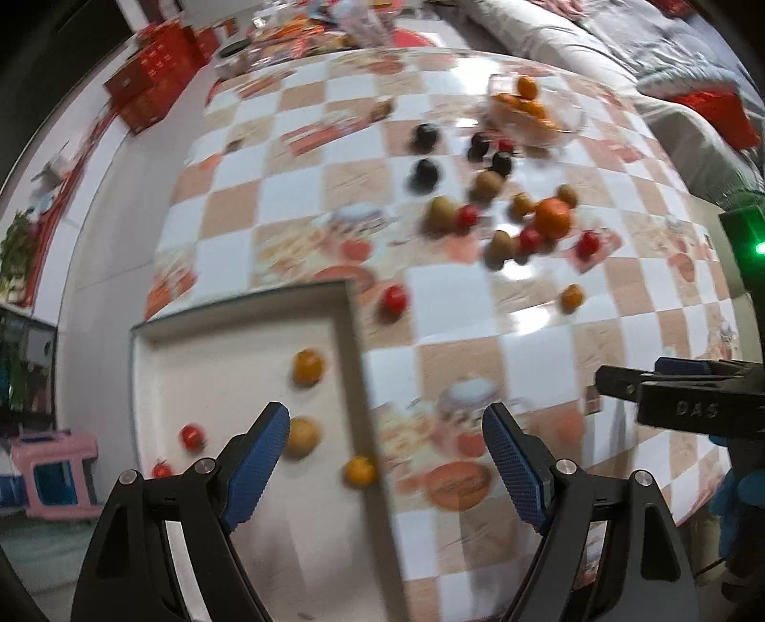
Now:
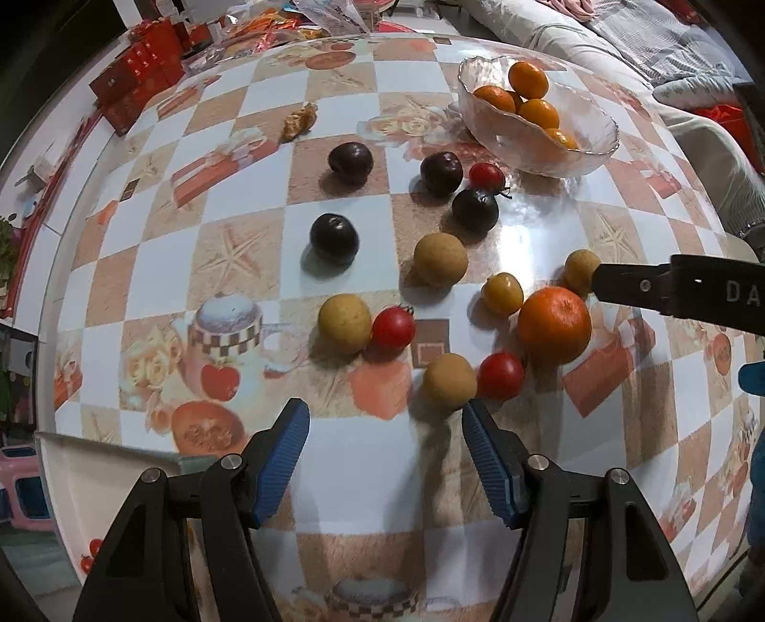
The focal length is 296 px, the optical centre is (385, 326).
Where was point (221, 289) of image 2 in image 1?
[350, 200]
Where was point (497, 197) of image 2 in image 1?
[512, 158]
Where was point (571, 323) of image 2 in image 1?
[561, 213]
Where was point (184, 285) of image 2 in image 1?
[317, 199]
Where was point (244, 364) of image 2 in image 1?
[375, 239]
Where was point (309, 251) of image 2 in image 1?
[410, 180]
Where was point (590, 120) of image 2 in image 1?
[568, 112]
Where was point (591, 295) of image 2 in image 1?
[573, 210]
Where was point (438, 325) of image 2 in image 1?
[489, 219]
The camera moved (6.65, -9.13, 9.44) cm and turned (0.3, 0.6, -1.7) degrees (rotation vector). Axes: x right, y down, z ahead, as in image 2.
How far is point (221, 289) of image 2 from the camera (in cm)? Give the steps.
In image 1: (350, 200)
Lens distortion: too large to triangulate
Estimated depth ≈ 15.5 cm
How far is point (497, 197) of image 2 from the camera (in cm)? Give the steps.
In image 1: (512, 158)
Lens distortion: too large to triangulate
Estimated depth ≈ 16.8 cm
